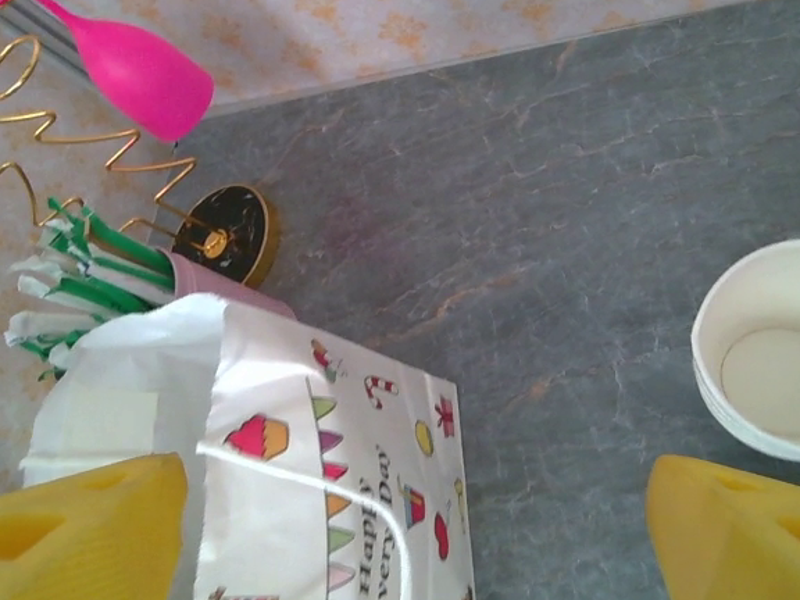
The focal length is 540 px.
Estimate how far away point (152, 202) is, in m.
0.75
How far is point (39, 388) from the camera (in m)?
0.68
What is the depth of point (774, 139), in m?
0.42
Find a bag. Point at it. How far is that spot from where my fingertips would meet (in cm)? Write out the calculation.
Where the fingertips would meet: pixel (418, 481), depth ≈ 9.3 cm
Bag: pixel (325, 507), depth ≈ 24.6 cm
Ahead = object depth − fingertip depth = 24.6 − 9.3 = 15.3 cm
Right of the fingertips ≈ -4.2 cm
Down from the fingertips ≈ 6.9 cm
Straight-line distance = √(ahead² + right² + down²) = √(15.3² + (-4.2)² + 6.9²) = 17.3 cm
